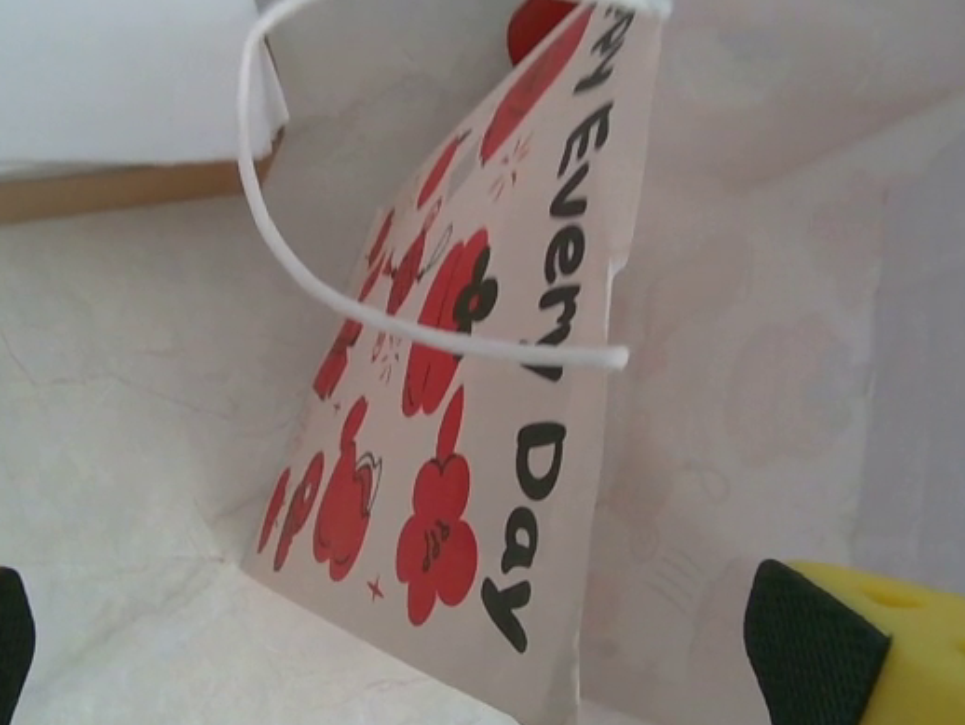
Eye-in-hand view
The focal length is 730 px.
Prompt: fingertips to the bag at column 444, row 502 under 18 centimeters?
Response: yes

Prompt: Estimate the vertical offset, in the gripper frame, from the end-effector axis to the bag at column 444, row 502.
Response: down by 3.9 centimeters

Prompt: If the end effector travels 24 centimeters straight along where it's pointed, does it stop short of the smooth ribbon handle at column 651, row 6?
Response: no

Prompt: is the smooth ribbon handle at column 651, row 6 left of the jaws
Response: no

